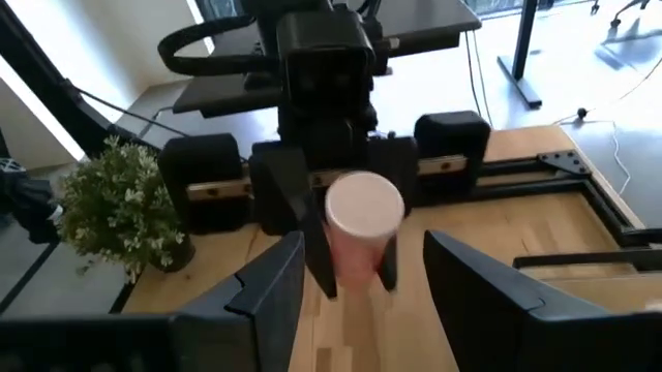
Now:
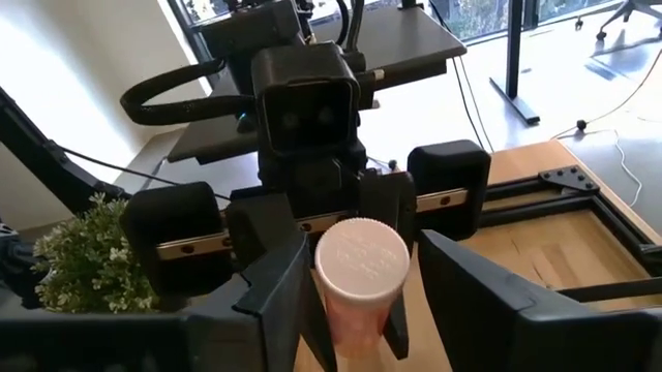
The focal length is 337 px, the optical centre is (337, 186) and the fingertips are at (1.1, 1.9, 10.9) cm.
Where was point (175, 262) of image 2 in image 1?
[201, 203]
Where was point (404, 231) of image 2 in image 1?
[405, 191]
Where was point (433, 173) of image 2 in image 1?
[437, 139]
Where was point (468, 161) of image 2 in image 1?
[470, 131]
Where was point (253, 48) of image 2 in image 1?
[280, 10]
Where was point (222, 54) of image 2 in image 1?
[253, 12]
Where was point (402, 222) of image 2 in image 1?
[404, 183]
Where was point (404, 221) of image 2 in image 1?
[406, 182]
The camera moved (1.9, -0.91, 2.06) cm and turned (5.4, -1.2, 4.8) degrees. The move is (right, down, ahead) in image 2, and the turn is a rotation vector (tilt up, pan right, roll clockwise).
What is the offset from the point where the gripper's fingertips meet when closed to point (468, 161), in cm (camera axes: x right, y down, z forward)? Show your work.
Same point in image 1: (470, 131)
Lens distortion: small
Without the rotation = (470, 131) rotated by (-5.4, 1.2, -4.8) degrees = (473, 152)
Shift in y = 152 − 161 = -9 px, too small to triangulate
Depth ≈ 17.8 cm
Right of the camera = (x − centre x) × depth / focal length = (468 − 337) × 17.8 / 337 = 6.9 cm
Down from the camera = (y − centre y) × depth / focal length = (161 − 186) × 17.8 / 337 = -1.3 cm
Offset = (right, down, depth) − fingertips = (6.9, -1.3, 17.8) − (1.1, 1.9, 10.9) = (5.8, -3.2, 6.9) cm
Is that point where the fingertips would close? no
